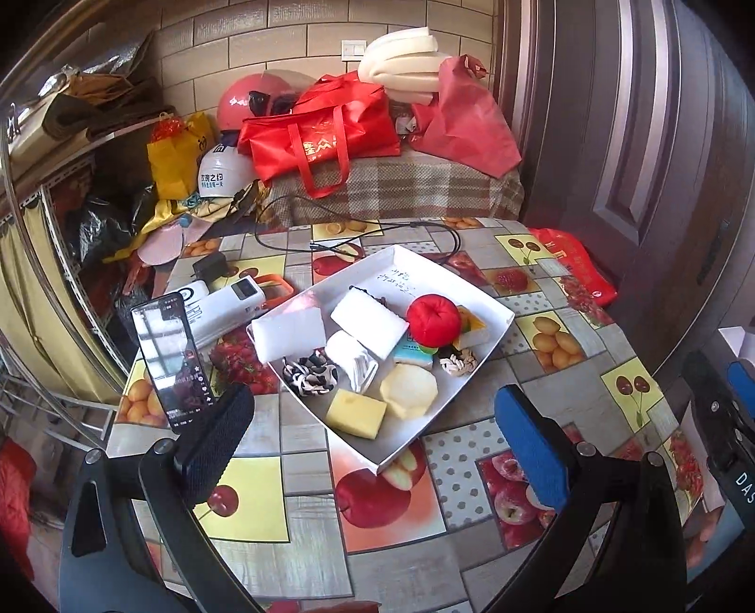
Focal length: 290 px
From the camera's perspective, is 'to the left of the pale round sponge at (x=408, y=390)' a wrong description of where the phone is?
no
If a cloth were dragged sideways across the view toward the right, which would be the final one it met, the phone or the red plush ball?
the red plush ball
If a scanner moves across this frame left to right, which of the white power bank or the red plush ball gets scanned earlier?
the white power bank
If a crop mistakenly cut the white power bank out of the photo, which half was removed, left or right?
left
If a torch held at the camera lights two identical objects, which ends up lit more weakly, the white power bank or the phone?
the white power bank
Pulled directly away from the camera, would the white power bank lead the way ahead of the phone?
yes
